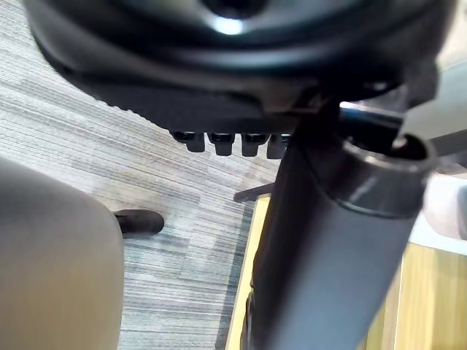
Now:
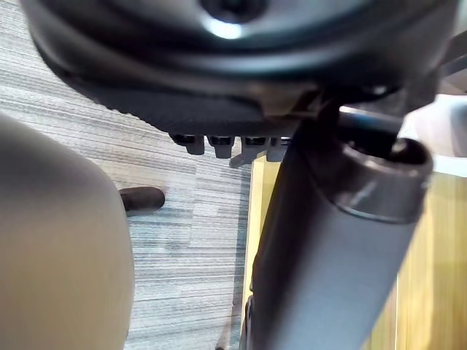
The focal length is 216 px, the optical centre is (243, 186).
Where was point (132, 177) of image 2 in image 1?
[135, 199]
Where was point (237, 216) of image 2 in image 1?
[233, 252]
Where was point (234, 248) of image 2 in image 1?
[225, 285]
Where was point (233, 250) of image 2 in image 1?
[224, 287]
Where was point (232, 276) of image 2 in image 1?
[218, 315]
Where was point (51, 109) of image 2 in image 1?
[71, 125]
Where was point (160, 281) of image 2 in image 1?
[143, 312]
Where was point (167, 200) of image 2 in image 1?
[166, 226]
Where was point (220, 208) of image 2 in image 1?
[217, 240]
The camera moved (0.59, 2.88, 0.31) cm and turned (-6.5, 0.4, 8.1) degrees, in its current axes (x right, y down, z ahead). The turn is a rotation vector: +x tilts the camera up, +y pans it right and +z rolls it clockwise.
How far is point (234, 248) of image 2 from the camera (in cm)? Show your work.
In image 1: (225, 285)
Lens distortion: small
With the camera's turn undone = (225, 285) rotated by (6.5, -0.4, -8.1) degrees = (236, 258)
Parallax in y = 258 − 248 = 10 px
Pixels from centre = 258 − 186 = 72 px
Depth = (focal length × move down − pixels from centre × move ahead) ÷ parallax = (216 × 2.88 − 72 × 0.31) ÷ 10 = (622.08 − 22.32) ÷ 10 = 599.76 ÷ 10 = 60.0 cm
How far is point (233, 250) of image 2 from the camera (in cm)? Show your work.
In image 1: (224, 287)
Lens distortion: small
With the camera's turn undone = (224, 287) rotated by (6.5, -0.4, -8.1) degrees = (235, 260)
Parallax in y = 260 − 250 = 10 px
Pixels from centre = 260 − 186 = 74 px
Depth = (focal length × move down − pixels from centre × move ahead) ÷ parallax = (216 × 2.88 − 74 × 0.31) ÷ 10 = (622.08 − 22.94) ÷ 10 = 599.14 ÷ 10 = 59.9 cm
